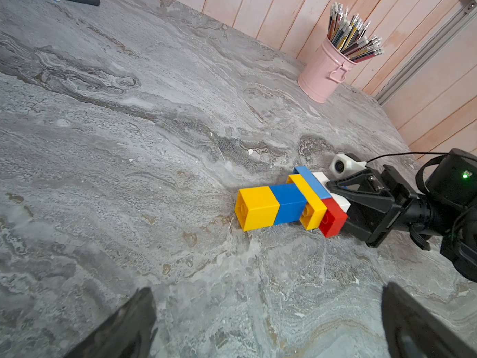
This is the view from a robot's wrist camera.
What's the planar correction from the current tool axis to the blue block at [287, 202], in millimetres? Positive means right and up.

+21, -61

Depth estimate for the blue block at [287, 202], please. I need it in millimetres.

251

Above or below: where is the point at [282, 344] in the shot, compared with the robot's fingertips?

below

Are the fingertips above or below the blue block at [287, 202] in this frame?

below

